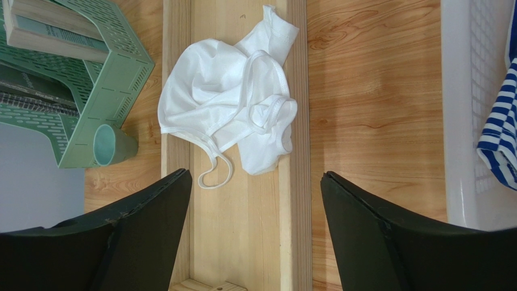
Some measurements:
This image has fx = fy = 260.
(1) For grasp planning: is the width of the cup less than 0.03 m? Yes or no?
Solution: No.
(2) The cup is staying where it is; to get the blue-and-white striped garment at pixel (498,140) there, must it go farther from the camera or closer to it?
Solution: farther
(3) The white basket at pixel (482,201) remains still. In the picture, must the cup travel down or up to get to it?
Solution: down
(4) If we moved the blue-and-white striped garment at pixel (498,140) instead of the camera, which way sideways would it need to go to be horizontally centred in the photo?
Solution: left
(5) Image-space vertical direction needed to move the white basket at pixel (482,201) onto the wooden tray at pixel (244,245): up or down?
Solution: down
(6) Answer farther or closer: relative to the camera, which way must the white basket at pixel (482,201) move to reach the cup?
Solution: farther
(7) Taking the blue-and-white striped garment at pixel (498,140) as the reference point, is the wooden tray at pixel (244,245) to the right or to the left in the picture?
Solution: left
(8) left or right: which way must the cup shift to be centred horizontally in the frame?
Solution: right
